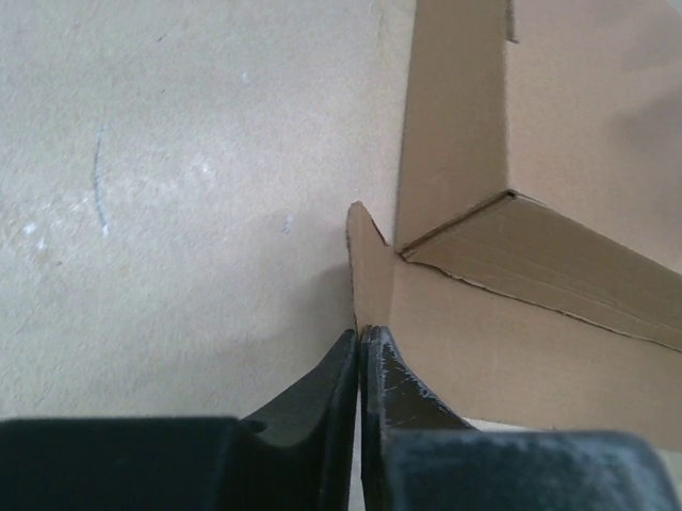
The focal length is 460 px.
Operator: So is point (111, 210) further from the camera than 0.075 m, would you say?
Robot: yes
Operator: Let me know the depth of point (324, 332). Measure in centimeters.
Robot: about 16.1 cm
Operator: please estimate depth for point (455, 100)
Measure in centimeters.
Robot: about 17.2 cm
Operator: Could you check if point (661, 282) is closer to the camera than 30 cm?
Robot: yes
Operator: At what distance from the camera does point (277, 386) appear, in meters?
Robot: about 0.149 m
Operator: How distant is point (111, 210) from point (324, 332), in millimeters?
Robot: about 76 mm
